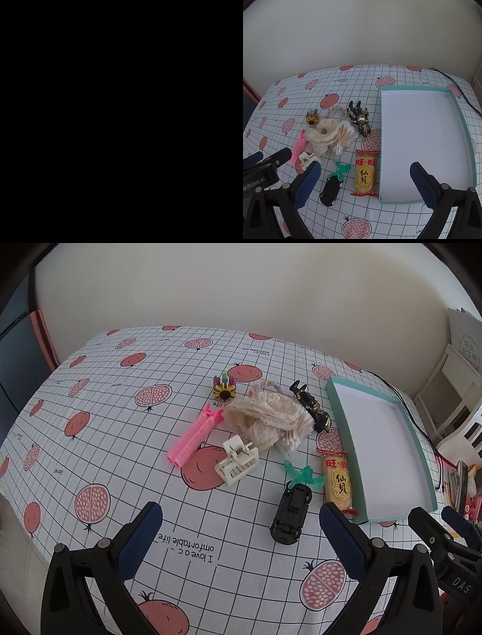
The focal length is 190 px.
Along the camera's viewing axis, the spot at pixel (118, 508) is 17 cm out.
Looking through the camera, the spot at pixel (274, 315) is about 43 cm away.
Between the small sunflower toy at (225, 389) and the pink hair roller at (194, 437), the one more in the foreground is the pink hair roller.
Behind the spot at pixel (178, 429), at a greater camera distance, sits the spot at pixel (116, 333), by 19 cm.
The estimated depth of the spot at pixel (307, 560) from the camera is 16 cm.
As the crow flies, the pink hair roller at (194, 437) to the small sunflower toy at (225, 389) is 9 cm.
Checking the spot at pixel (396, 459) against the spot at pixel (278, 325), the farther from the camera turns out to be the spot at pixel (278, 325).
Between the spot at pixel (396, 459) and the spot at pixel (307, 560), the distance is 23 cm.
